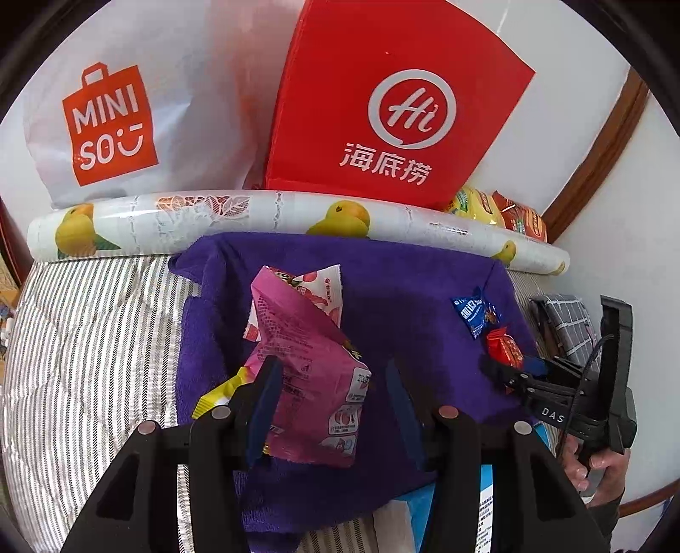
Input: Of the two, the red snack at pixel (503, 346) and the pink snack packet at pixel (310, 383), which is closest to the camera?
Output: The pink snack packet is nearer the lens.
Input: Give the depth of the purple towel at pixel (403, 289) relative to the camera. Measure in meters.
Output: Around 0.259 meters.
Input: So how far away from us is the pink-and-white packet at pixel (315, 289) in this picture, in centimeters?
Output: Depth: 20.5 centimeters.
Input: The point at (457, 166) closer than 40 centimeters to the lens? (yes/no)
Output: yes
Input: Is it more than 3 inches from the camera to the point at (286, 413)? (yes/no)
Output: yes
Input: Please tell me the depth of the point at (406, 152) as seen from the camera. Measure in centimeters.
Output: The depth is 21.9 centimeters.
